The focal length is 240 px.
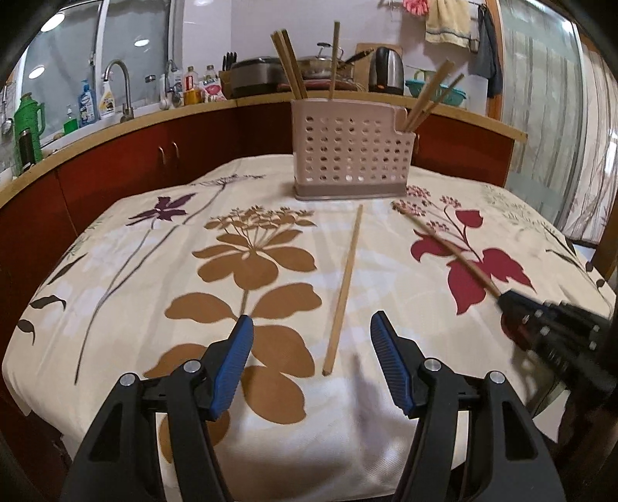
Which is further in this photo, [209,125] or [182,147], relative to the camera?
[209,125]

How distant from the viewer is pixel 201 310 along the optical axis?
6.85 inches

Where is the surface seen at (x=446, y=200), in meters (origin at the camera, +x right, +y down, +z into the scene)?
(0.239, -0.104, 0.359)

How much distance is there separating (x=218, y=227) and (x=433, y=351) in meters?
0.27

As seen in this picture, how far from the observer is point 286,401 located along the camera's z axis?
0.12 metres

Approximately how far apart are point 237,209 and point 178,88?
3.941 feet

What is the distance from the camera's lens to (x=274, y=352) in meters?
0.15

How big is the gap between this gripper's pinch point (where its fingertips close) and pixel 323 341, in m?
0.03

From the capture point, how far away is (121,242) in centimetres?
25.7

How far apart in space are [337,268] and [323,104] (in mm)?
206

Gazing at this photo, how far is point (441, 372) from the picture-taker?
69mm

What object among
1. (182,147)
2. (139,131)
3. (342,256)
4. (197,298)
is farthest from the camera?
(182,147)

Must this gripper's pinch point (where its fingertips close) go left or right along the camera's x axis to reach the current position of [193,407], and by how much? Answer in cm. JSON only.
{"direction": "left", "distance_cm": 3.5}

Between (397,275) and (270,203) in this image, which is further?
(270,203)

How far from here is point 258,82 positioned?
2.848ft

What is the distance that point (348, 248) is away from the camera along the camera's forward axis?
0.789ft

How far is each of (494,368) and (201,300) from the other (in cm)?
24.1

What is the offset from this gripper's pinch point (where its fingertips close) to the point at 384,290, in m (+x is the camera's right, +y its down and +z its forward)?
(0.062, -0.008, 0.062)

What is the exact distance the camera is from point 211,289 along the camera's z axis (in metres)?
0.19

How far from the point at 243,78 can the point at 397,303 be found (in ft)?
3.92

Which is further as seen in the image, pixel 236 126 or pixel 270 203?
pixel 236 126

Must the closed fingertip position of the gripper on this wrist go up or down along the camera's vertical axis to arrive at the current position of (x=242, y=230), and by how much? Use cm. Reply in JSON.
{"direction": "up", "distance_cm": 6.9}

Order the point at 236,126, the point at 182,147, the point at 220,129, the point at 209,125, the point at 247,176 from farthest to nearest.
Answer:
the point at 236,126
the point at 220,129
the point at 209,125
the point at 182,147
the point at 247,176

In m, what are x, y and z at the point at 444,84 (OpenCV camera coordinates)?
(0.600, -0.786, 0.713)

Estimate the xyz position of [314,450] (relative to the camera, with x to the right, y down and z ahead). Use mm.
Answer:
(2, 102, 96)

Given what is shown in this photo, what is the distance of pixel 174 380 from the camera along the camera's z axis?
64 mm

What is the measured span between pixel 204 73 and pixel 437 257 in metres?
1.45
